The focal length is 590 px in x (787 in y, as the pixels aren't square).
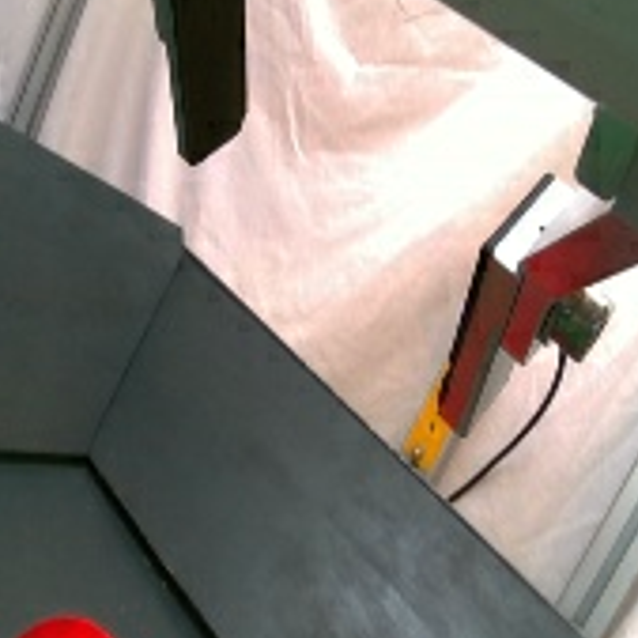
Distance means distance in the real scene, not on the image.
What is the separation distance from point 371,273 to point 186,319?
0.21 metres

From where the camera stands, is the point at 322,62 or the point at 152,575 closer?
the point at 152,575

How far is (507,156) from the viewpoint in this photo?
2.059ft

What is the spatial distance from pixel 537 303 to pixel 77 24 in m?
1.03

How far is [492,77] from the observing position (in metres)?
0.68

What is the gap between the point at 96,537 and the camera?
44.3 cm

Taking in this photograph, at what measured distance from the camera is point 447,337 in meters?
0.62

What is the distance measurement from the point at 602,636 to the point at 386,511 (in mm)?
193

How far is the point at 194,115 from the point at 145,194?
0.77 m

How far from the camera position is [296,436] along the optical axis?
0.53m

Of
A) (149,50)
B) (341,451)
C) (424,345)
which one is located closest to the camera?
(341,451)

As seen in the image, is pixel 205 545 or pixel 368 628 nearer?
pixel 368 628

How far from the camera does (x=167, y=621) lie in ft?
1.39

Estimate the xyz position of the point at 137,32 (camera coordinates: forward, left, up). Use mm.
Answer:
(933, 285, 338)

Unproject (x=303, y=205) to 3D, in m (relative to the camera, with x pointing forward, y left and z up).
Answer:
(0.754, 0.019, 0.106)

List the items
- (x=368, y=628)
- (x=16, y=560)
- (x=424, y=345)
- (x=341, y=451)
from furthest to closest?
(x=424, y=345)
(x=341, y=451)
(x=368, y=628)
(x=16, y=560)

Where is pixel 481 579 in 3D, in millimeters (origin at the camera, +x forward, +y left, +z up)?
(468, -129, -156)

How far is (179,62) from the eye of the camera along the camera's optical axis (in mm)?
138

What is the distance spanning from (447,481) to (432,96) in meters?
0.33

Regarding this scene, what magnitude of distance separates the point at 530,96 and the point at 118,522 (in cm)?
52.0

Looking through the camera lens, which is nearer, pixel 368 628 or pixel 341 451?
pixel 368 628

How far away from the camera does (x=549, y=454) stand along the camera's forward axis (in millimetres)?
564

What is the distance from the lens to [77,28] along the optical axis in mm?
965
